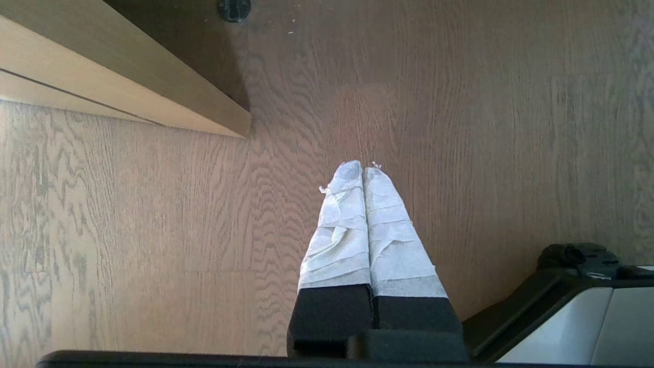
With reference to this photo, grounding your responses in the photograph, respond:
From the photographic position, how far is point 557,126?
0.570 meters

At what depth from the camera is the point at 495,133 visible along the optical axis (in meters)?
0.575

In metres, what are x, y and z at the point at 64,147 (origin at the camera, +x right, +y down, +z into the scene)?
(-0.483, -0.076, 0.612)

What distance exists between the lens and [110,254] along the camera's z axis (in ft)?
1.995

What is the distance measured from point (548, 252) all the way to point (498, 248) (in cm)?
7.3

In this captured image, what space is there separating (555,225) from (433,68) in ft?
1.124

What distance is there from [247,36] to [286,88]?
0.121 meters

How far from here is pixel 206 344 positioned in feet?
1.974

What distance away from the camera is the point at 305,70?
1.946 ft

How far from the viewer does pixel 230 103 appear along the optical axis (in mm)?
478

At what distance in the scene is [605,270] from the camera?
43.8 centimetres

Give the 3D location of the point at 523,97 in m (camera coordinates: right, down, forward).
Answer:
(0.342, -0.157, 0.573)

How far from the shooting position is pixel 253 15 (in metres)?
0.600

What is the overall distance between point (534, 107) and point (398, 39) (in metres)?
0.263

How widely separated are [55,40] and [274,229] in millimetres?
422

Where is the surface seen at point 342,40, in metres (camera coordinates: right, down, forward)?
(0.028, -0.262, 0.591)

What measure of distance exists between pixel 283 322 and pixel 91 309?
0.357m

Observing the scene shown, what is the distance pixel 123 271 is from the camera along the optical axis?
607mm
